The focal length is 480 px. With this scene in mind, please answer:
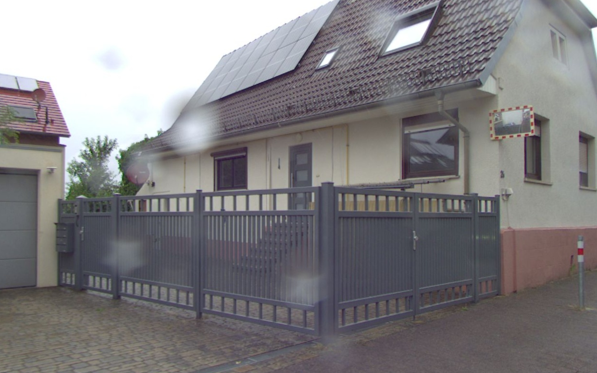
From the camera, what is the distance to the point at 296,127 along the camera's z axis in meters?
12.2

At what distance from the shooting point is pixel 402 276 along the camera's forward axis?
6.30 m

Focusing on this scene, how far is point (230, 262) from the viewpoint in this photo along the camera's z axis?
20.0 ft

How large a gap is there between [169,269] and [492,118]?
6.08 metres

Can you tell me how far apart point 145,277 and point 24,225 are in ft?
10.8

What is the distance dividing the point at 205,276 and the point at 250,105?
31.4 feet

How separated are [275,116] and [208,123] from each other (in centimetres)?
452

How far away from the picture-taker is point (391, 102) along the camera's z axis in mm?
9645

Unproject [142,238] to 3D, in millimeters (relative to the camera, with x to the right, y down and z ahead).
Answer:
(-2468, 784, 7309)

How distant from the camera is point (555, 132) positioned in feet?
35.9

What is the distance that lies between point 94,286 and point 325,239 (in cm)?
491

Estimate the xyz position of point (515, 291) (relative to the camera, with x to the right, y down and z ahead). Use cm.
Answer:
(375, 177, 877)

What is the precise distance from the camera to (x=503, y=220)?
8.76 m

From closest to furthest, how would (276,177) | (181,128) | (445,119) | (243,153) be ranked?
(445,119) < (276,177) < (243,153) < (181,128)

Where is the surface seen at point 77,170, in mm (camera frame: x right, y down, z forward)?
(-9517, -668, 19645)

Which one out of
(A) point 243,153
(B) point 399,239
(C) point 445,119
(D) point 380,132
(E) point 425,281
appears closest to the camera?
(B) point 399,239

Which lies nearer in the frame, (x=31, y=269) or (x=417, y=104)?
(x=31, y=269)

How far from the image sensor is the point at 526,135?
10.4 m

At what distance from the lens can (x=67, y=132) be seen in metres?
27.1

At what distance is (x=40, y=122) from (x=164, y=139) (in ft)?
44.4

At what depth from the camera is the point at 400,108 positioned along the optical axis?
1023 cm

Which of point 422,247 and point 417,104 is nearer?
point 422,247

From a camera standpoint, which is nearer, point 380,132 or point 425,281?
point 425,281
